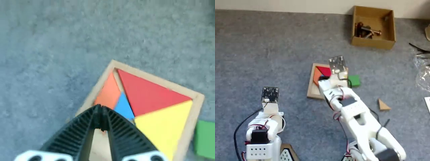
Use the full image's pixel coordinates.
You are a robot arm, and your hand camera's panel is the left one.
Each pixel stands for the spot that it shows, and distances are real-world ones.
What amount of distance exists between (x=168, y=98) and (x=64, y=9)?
239 mm

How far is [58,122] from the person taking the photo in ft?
0.604

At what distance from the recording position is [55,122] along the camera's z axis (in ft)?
0.606

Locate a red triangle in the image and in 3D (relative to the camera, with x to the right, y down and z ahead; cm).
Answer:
(147, 93), at (4.3, 1.5, 17.9)

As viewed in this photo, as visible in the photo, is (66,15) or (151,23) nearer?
(151,23)

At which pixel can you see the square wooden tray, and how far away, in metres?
[101, 81], 0.194 metres

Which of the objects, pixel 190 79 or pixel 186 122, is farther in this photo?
pixel 190 79

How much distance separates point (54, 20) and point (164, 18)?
0.618 feet

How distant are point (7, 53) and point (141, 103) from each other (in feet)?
0.737

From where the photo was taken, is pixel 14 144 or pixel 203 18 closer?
pixel 14 144

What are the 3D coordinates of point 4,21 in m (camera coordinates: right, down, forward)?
(-0.202, -0.112, 0.283)

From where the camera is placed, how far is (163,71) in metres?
0.201

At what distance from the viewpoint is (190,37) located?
0.222 m

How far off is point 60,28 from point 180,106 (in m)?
0.220

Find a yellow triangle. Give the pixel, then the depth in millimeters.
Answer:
[164, 126], 162 millimeters

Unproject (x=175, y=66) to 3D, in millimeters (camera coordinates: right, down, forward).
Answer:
(85, -19, 202)

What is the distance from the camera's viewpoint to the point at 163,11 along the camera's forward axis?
25.1 centimetres

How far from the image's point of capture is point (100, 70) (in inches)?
8.33

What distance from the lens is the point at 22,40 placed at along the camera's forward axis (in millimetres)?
254

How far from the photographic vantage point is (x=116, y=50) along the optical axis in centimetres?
22.4
